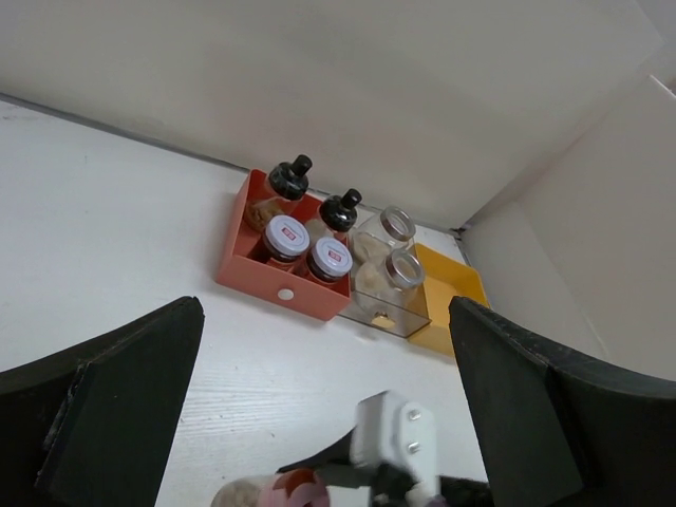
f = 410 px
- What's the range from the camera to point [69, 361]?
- 3.5 inches
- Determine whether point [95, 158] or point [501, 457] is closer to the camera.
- point [501, 457]
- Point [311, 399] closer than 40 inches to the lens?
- yes
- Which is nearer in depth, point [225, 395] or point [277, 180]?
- point [225, 395]
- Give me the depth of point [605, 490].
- 2.6 inches
